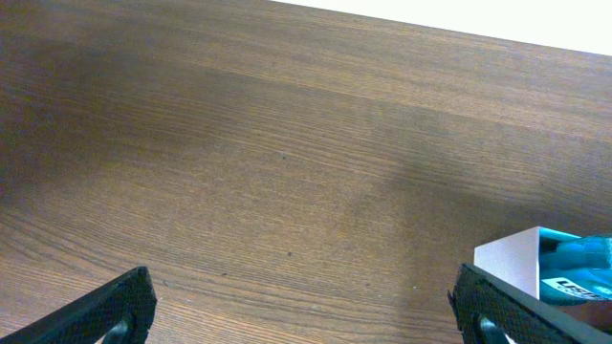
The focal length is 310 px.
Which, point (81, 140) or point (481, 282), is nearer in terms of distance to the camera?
point (481, 282)

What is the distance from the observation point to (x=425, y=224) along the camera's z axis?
33.0cm

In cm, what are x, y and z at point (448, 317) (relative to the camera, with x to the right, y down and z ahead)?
(13.3, 13.8, 29.1)

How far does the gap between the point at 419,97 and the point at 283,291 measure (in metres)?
0.29

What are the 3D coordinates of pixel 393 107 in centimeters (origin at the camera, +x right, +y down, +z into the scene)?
(10.9, -8.2, 39.3)

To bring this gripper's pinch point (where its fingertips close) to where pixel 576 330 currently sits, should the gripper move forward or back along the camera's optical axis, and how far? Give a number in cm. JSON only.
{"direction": "back", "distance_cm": 3.7}

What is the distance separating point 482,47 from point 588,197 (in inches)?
9.30

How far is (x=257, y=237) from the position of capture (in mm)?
322

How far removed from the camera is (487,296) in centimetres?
7.9

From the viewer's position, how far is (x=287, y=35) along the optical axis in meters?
0.44

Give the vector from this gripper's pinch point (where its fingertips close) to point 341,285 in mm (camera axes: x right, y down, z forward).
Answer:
(35, 77, 208)

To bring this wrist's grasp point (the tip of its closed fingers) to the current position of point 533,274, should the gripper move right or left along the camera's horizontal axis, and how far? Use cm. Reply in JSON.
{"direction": "right", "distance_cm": 16.7}

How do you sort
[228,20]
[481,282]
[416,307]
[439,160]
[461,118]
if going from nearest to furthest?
1. [481,282]
2. [416,307]
3. [439,160]
4. [461,118]
5. [228,20]

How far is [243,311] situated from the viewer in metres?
0.29

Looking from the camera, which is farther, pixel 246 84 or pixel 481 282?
pixel 246 84

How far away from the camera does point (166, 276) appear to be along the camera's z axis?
30.5cm

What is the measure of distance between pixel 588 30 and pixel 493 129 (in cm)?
19.6

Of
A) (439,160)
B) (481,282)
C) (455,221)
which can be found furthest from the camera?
(439,160)

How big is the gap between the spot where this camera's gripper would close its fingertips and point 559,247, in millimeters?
225

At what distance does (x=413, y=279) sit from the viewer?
30.6 centimetres

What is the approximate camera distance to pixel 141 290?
0.09 meters

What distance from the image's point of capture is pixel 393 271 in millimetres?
309

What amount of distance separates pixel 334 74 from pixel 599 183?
33.7cm

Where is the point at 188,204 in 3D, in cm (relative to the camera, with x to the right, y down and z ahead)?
(-12.8, 3.4, 33.6)

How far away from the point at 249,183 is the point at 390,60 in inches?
10.14

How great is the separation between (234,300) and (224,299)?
0.033 ft
